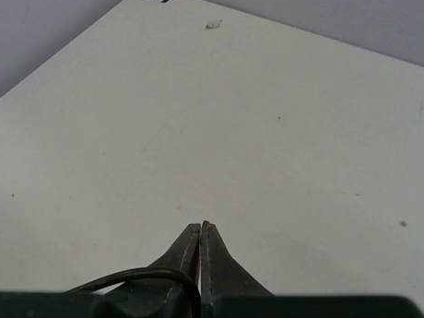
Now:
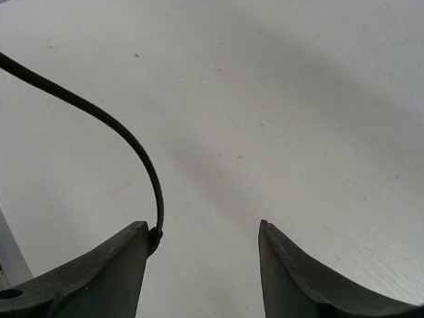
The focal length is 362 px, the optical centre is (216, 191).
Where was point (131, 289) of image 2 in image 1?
on the gripper
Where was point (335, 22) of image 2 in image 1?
[160, 131]
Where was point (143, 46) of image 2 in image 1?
[18, 184]
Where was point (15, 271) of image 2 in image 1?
out of view
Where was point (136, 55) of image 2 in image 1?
[12, 194]
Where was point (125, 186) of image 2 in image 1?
out of view
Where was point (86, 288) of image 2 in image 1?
on the gripper
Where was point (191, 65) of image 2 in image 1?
[50, 197]
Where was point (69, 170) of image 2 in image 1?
out of view
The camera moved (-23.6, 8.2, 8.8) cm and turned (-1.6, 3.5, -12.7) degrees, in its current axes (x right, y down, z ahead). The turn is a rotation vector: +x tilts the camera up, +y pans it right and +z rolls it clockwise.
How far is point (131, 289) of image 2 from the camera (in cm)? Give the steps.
Same point in image 1: it moves with the camera, so can't triangulate
Depth by eye ≈ 12.5 cm
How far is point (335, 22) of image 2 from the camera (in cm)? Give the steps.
Same point in image 1: (160, 131)
Lens distortion: small
Corrected for the turn = (160, 131) rotated by (1.6, -3.5, 12.7) degrees = (153, 106)
Shift in x = 153 - 335 = -182 px
Pixels from centre = 153 - 216 = -63 px
Depth = (focal length × move right - pixels from centre × move ahead) / shift = (362 × (-23.6) - (-63) × 8.8) / (-182) = (-8543.2 - (-554.4)) / (-182) = -7988.8 / (-182) = 43.9 cm
